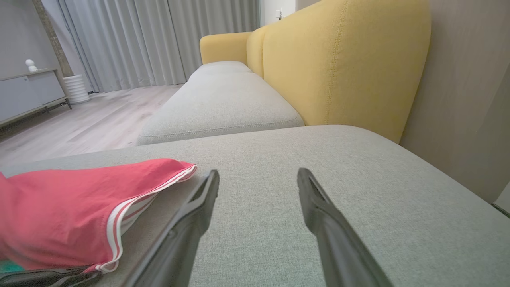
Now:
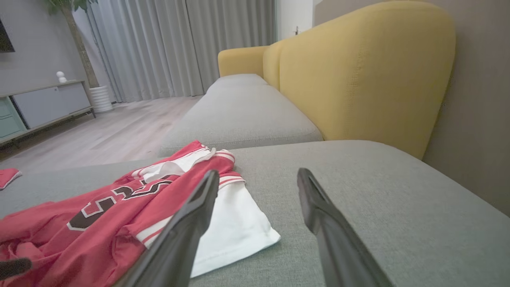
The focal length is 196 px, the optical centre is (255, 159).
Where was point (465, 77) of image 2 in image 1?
[439, 62]
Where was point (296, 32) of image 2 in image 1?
[279, 17]
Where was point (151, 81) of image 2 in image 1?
[130, 69]
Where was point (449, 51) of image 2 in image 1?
[425, 36]
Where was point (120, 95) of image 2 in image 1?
[97, 84]
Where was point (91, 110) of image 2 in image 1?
[66, 100]
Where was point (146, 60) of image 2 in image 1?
[123, 47]
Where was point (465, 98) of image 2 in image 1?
[439, 82]
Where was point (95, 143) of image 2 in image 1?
[72, 136]
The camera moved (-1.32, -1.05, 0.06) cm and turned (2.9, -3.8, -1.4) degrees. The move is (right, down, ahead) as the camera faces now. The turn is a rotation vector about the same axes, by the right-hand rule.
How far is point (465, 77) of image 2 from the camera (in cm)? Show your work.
Same point in image 1: (439, 62)
Lens distortion: too large to triangulate
Depth by eye ≈ 48.6 cm
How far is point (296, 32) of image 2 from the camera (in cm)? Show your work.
Same point in image 1: (279, 17)
Lens distortion: small
With the camera's turn undone = (279, 17) rotated by (-2.9, 3.8, 1.4) degrees = (295, 31)
Disparity in x = 295 - 296 = -1 px, too small to triangulate
Depth by eye ≈ 207.4 cm
